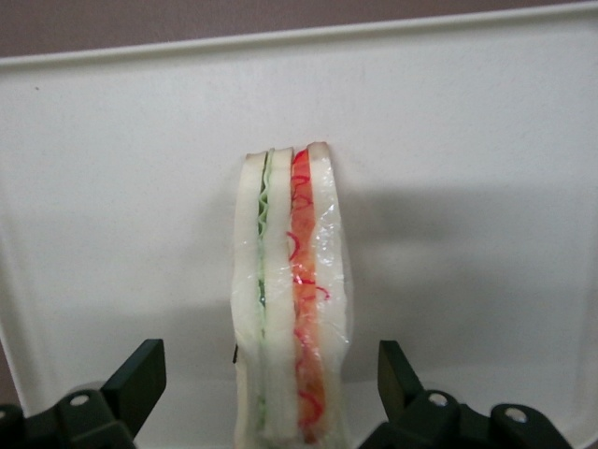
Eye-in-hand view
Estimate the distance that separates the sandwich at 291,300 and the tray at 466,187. 12.6 cm
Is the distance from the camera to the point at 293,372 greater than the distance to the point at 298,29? no
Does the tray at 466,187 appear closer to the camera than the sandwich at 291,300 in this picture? no
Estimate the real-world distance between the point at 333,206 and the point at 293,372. 6.6 cm
